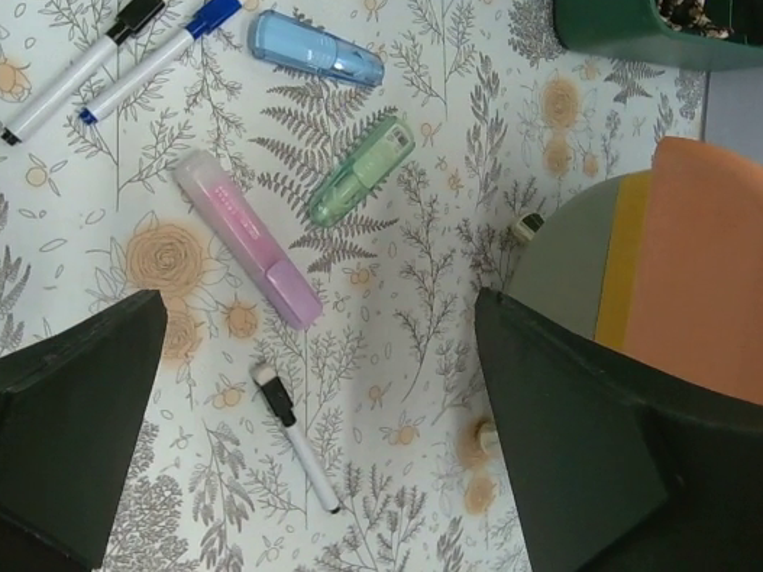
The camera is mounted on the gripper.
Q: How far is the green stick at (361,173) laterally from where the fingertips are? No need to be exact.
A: It comes to 1 in to the right.
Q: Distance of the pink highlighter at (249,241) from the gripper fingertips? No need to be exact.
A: 7 in, roughly.
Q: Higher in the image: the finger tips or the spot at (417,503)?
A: The finger tips are higher in the image.
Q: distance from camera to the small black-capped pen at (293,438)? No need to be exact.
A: 13 in, roughly.
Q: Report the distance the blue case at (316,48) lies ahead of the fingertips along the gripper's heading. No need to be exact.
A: Roughly 8 in.
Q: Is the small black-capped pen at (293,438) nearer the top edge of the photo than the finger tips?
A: No.
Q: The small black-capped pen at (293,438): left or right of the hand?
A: For the small black-capped pen at (293,438), it's left.
